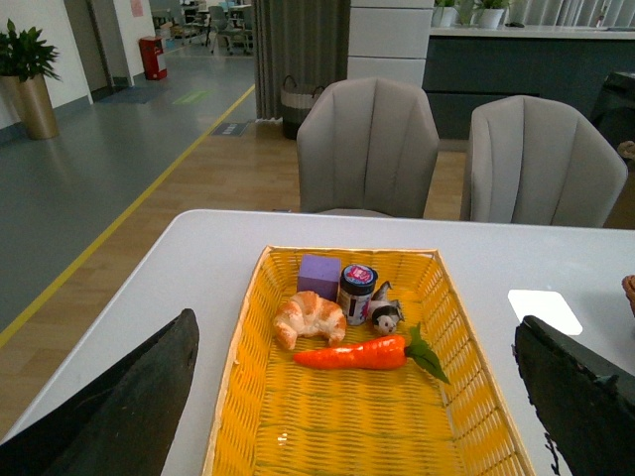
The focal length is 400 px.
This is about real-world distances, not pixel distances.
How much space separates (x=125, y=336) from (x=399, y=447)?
1.296 feet

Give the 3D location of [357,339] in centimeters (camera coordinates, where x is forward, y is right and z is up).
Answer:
(53.7, 5.5, -13.1)

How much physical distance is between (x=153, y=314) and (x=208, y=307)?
83 mm

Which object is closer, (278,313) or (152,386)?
(152,386)

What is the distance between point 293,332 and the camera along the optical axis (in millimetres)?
509

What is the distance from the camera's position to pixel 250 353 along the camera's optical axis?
46.9cm

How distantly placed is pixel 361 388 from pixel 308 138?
95.7 cm

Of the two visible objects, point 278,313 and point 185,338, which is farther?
point 278,313

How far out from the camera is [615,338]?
1.848ft

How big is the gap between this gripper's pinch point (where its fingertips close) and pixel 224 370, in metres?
0.344

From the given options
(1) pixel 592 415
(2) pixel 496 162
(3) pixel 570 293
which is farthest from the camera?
(2) pixel 496 162

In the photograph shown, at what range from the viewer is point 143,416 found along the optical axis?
2.94 inches

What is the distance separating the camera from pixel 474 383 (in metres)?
0.438

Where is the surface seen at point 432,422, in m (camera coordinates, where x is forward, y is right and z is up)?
(0.437, 0.128, -0.200)

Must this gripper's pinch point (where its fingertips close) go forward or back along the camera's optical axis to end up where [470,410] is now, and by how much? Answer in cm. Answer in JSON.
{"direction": "forward", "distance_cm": 32.4}

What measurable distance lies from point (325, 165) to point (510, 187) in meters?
0.581

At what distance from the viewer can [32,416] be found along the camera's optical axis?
1.476 ft

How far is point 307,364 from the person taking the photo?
1.618ft

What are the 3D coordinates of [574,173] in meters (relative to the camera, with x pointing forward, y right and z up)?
(1.127, 0.741, 0.202)

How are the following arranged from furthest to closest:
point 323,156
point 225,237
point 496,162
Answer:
point 323,156 → point 496,162 → point 225,237

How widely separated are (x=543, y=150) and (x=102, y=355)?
1.180m

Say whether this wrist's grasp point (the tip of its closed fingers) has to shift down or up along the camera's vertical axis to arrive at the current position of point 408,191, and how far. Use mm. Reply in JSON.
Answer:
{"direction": "up", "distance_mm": 191}

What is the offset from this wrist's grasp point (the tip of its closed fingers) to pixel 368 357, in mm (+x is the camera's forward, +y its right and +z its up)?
(383, 54, -119)

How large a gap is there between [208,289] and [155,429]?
23.22 inches

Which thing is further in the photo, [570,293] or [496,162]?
[496,162]

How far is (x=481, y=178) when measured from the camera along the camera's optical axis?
104.7 centimetres

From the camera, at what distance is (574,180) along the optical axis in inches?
44.65
